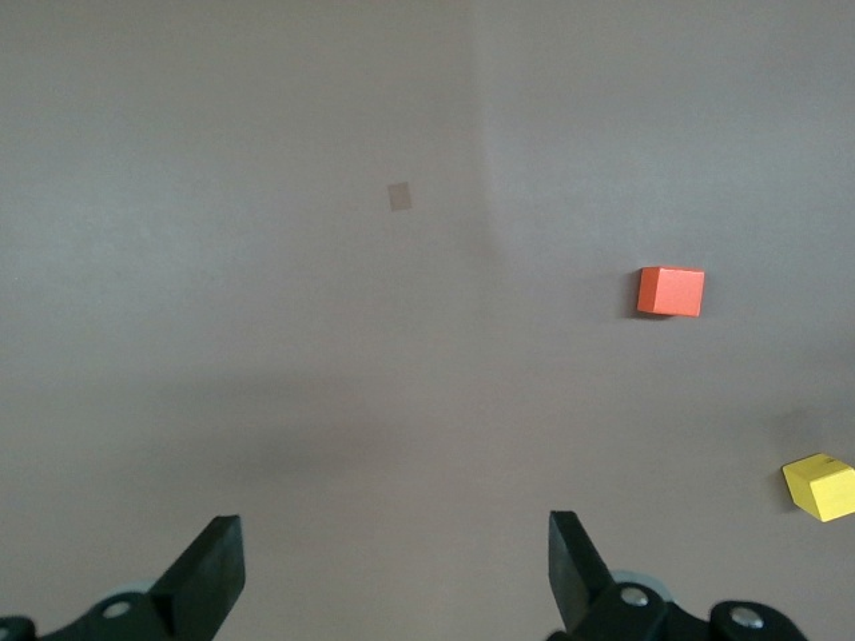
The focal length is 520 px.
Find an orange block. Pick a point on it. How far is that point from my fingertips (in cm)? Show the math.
Where the fingertips would meet: at (399, 522), depth ≈ 16.4 cm
Orange block: at (668, 293), depth ≈ 54.0 cm
Forward = object depth - fingertip depth = 54.0 - 16.4 = 37.6 cm
Right of the fingertips ≈ 25.8 cm
Down from the fingertips ≈ -9.7 cm
Distance = √(forward² + right² + down²) = √(37.6² + 25.8² + (-9.7)²) = 46.6 cm
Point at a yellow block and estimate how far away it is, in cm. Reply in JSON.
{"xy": [822, 485], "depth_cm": 55.7}
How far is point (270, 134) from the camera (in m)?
0.57
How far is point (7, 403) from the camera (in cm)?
61.0
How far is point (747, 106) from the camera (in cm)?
56.1
